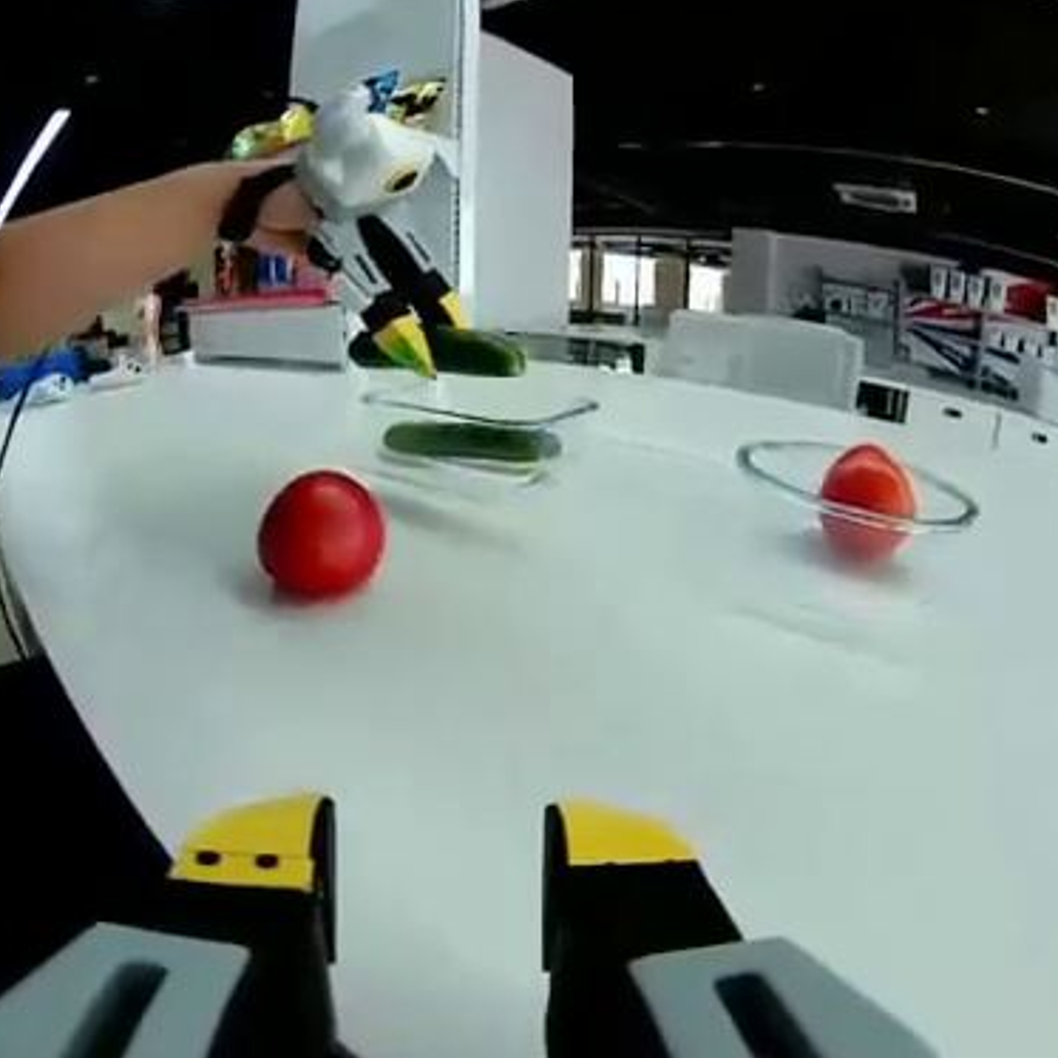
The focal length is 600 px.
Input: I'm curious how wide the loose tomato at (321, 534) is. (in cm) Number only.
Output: 7.3
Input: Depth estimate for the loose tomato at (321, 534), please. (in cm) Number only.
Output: 30.0
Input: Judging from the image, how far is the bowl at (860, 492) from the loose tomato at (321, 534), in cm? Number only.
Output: 33.8
